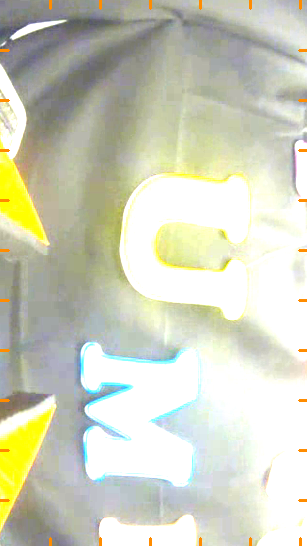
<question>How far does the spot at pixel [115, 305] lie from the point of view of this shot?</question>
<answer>69.4 centimeters</answer>
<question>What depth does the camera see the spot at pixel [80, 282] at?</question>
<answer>69.5 centimeters</answer>
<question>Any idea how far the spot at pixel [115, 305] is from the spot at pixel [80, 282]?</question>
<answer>10.6 centimeters</answer>
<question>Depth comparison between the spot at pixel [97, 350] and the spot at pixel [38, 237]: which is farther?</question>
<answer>the spot at pixel [97, 350]</answer>
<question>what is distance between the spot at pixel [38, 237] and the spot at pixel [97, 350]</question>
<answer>57.7 centimeters</answer>
